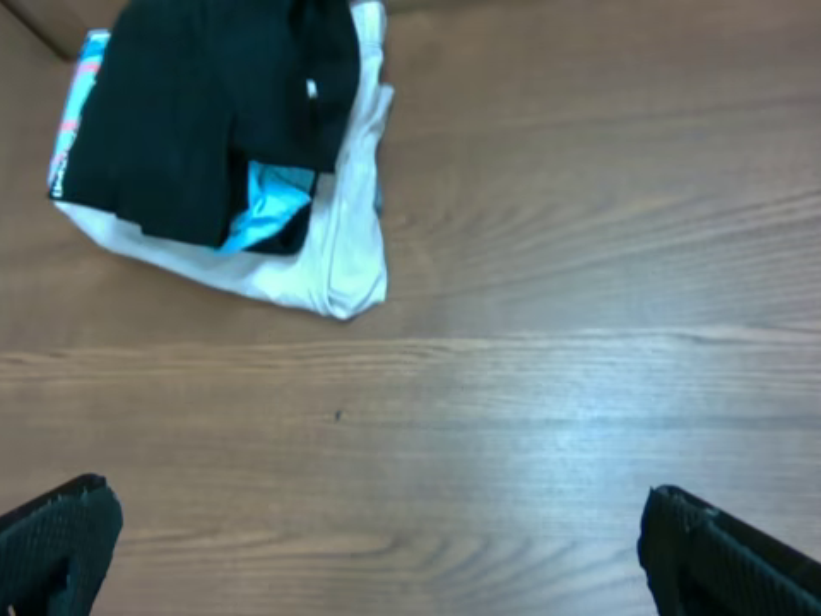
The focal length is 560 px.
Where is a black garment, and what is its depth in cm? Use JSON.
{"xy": [200, 105], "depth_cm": 38.0}
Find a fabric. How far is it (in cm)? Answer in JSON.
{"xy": [327, 281], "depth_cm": 48.0}
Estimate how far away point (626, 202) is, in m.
0.49
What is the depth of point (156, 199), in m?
0.39
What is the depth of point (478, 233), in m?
0.51
